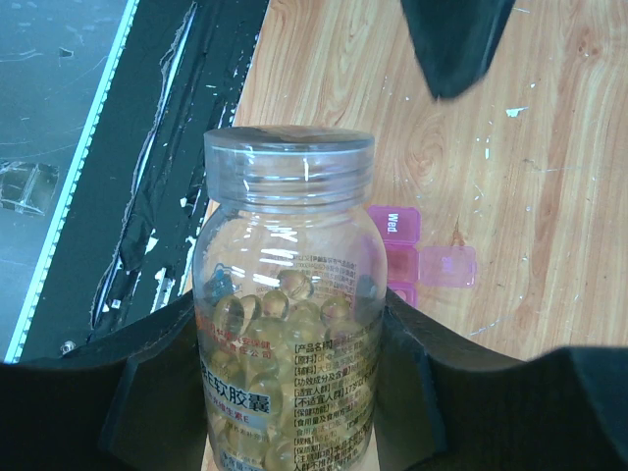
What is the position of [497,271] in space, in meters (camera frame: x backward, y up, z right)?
(-0.293, -0.029, 0.144)

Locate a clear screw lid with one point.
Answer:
[289,149]

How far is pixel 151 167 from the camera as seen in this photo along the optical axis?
0.32m

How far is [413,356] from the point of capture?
0.07 meters

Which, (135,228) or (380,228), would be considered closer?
(380,228)

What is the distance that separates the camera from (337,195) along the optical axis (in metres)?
0.08

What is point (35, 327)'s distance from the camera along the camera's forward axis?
0.31m

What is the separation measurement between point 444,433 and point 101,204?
0.33 metres

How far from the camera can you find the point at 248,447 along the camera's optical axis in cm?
9.1

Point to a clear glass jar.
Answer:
(285, 324)

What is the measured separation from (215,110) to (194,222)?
9.9cm

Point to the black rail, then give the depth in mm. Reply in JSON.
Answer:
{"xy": [186, 147], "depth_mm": 326}

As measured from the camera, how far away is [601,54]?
1.020ft

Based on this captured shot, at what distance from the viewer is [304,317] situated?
8.2 centimetres

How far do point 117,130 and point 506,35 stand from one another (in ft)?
1.12

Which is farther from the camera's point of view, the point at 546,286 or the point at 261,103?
the point at 261,103

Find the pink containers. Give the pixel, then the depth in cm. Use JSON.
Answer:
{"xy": [412, 257], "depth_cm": 28.5}

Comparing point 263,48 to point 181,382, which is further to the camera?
point 263,48

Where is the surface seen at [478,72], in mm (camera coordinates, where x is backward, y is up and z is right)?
(-87, 37, 38)

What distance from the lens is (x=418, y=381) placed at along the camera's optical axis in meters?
0.07

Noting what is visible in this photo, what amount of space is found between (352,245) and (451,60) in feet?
0.17
